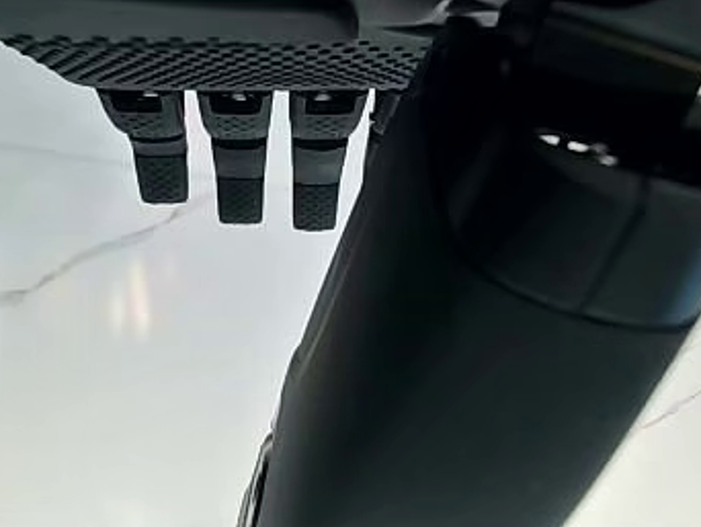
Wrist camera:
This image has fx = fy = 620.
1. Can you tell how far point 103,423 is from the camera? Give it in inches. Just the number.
30.4
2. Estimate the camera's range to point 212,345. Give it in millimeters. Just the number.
781
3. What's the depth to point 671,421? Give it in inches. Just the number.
38.2
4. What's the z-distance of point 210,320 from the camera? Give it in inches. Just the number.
29.9
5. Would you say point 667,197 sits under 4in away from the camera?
yes
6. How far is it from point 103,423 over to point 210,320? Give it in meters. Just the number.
0.188
